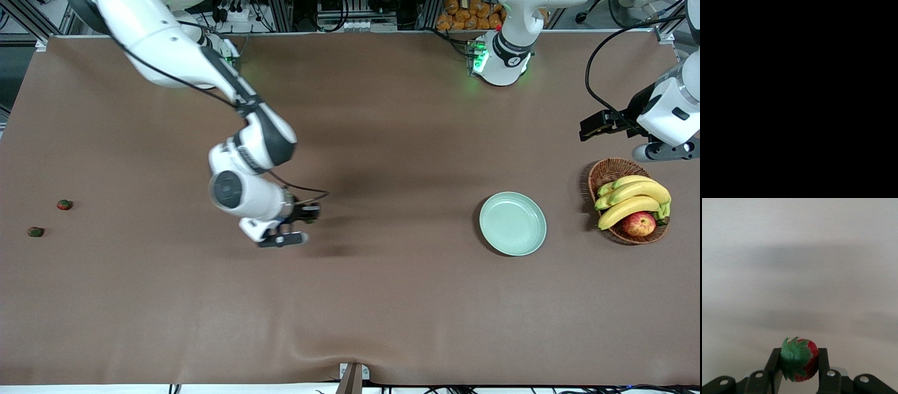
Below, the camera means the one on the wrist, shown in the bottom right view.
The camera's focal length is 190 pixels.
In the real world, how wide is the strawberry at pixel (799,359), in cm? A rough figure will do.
Around 3 cm across.
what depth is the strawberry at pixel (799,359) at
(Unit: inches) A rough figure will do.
Maybe 5 in.
